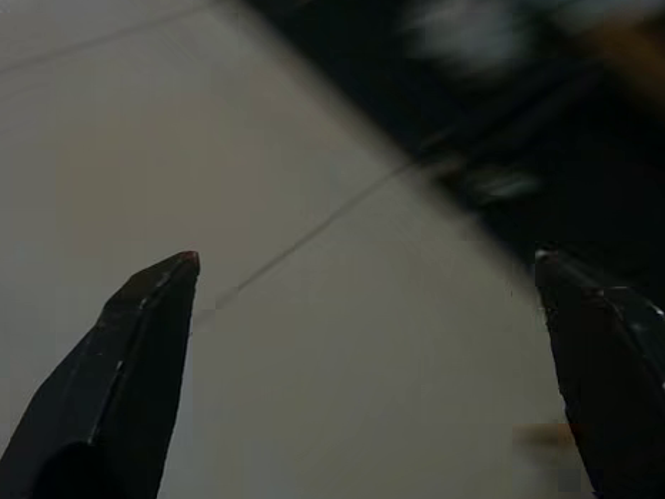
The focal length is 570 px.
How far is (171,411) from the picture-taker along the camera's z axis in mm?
92

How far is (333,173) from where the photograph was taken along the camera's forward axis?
881mm

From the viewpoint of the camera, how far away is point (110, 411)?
68 millimetres

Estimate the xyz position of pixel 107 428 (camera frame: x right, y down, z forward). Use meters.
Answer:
(-0.026, 0.021, 0.067)

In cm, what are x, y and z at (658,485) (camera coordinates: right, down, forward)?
(4.0, 2.9, 7.1)

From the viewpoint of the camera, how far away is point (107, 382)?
70 mm

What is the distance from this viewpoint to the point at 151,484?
0.269 ft

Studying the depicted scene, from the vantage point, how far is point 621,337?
0.078 meters

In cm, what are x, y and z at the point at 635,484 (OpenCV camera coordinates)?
(3.9, 3.0, 7.5)

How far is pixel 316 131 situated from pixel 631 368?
853 mm

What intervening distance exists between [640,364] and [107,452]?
6.7cm

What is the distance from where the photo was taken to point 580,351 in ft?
0.296

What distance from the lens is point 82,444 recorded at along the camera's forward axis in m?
0.064

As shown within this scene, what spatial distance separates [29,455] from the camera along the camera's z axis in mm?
65
